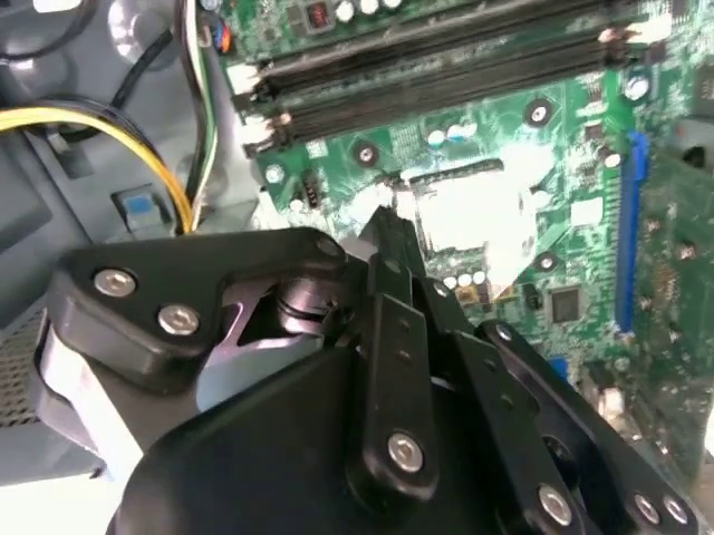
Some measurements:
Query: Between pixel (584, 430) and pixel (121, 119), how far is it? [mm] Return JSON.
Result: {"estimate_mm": 173}
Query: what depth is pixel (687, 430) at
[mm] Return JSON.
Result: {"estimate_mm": 195}
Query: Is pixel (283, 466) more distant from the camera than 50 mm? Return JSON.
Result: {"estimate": true}
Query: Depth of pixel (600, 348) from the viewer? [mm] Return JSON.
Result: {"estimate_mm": 254}
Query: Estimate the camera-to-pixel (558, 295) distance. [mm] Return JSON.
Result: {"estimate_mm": 235}
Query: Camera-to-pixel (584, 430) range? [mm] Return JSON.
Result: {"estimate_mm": 94}
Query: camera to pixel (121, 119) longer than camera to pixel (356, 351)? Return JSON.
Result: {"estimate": true}
